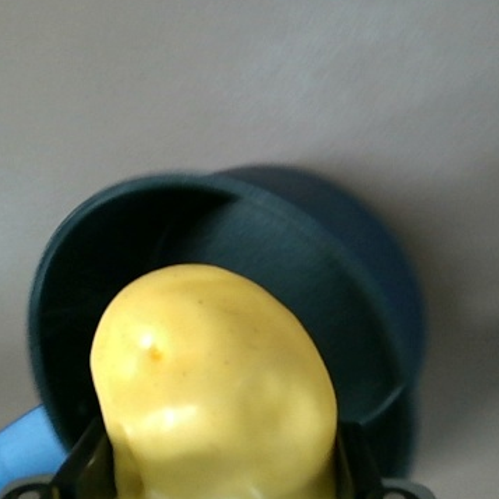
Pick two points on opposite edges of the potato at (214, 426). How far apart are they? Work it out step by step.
Actual size ≈ 5.8 cm
Edge pixels: (112, 447), (335, 402)
Size in pixels = √((335 - 112)² + (447 - 402)²) = 227 px
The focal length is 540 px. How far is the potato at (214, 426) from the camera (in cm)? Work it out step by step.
Distance from the camera = focal length × actual size / size in pixels = 540 × 5.8 / 227 = 13.8 cm
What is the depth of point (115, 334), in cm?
13.7
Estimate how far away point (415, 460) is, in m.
0.281
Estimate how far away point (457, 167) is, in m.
0.240
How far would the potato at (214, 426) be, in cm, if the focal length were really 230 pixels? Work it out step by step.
Distance from the camera = focal length × actual size / size in pixels = 230 × 5.8 / 227 = 5.9 cm
